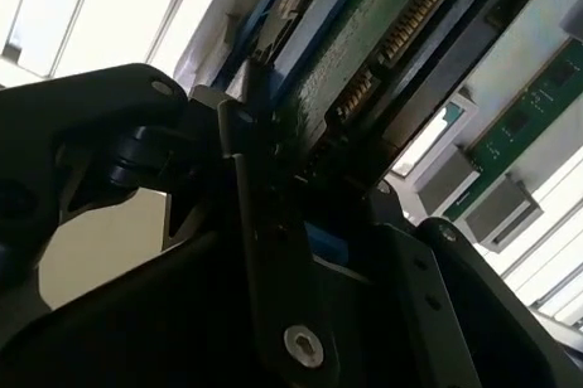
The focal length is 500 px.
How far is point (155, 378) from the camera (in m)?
0.062
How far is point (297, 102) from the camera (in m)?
0.132
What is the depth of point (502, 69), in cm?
24.1
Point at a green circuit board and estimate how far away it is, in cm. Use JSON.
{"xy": [577, 66], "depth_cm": 23.1}
